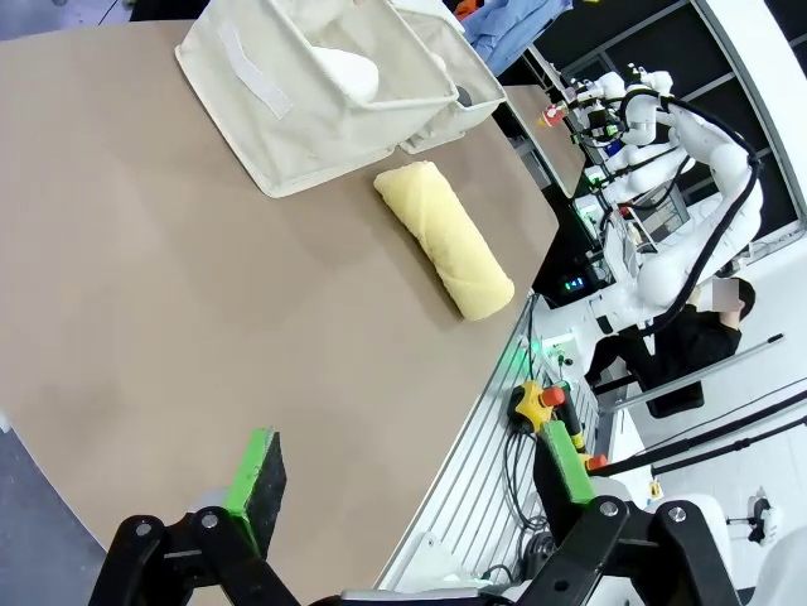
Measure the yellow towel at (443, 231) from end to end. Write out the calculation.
Physical span ≈ 21.4 cm
Edges: (400, 168), (498, 311)
Apparent span = √((498 − 400)² + (311 − 168)²) = 173 px
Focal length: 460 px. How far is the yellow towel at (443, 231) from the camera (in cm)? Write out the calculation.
Distance = focal length × physical span / apparent span = 460 × 21.4 / 173 = 56.9 cm
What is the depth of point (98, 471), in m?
0.23
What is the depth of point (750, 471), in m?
2.02
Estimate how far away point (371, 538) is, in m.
0.36
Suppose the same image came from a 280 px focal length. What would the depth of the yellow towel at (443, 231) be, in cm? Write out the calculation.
Distance = focal length × physical span / apparent span = 280 × 21.4 / 173 = 34.6 cm
